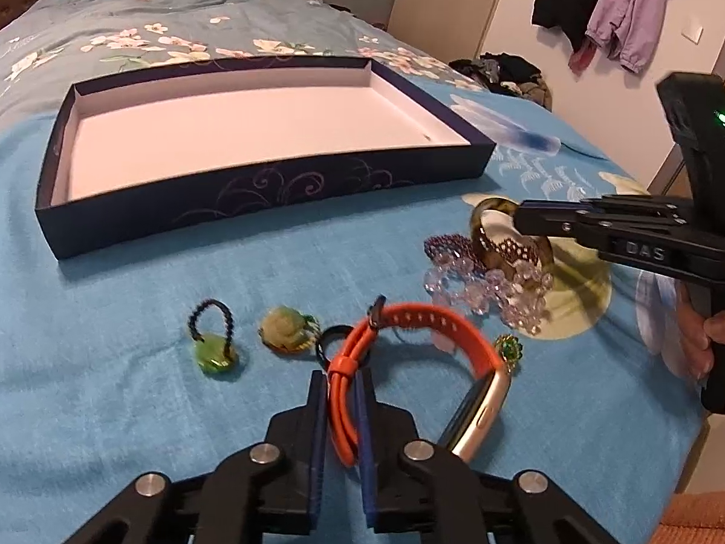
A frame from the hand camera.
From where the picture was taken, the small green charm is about 0.158 m away.
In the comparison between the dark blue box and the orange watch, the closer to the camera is the orange watch.
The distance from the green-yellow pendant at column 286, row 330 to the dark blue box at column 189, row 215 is 0.082 m.
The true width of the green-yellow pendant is 0.023 m.
